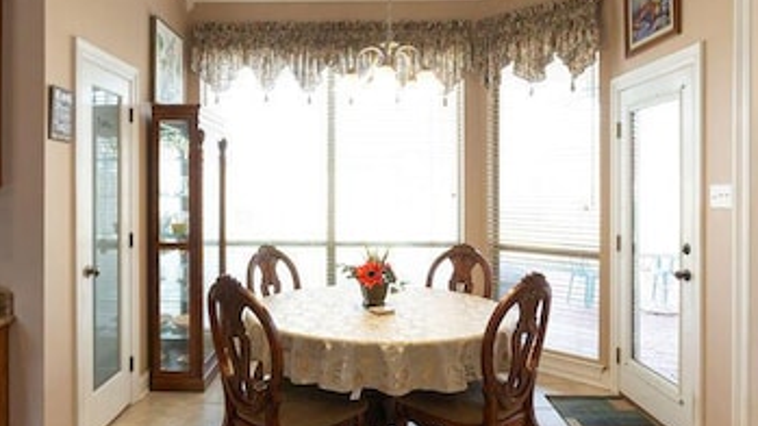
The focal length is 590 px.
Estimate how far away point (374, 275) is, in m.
3.000
